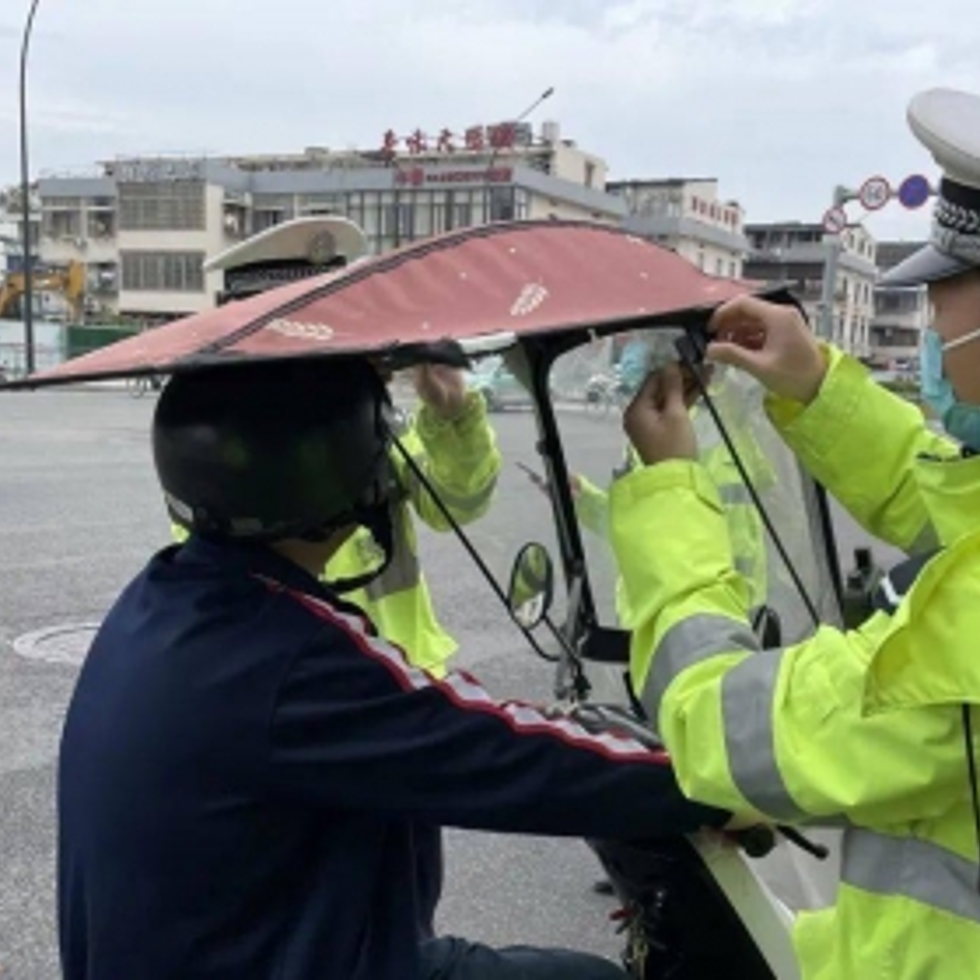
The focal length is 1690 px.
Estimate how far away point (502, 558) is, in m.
2.204
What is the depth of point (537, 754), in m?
1.875
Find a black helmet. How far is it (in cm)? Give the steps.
Pixel: (274, 449)
Edges: (155, 449), (386, 449)
Apparent span = 386 - 155 = 231 px
Actual span ≈ 26.3 cm
Depth = focal length · actual span / apparent span = 1690 · 26.3 / 231 = 192.4 cm
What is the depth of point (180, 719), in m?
1.840
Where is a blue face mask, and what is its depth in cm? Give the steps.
Pixel: (943, 390)
Edges: (957, 341), (971, 449)
Apparent span = √((971 - 957)² + (449 - 341)²) = 109 px
Actual span ≈ 11.9 cm
Depth = focal length · actual span / apparent span = 1690 · 11.9 / 109 = 184.5 cm
